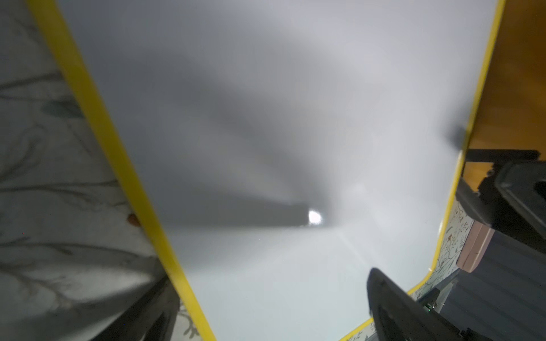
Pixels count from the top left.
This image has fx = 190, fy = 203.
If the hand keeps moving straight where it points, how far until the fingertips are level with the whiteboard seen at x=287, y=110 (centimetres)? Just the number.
2.1
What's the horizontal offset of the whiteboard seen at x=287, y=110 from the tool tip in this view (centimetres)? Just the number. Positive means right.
0.6
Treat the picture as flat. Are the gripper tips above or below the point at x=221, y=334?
above
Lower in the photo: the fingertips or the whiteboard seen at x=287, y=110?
the fingertips
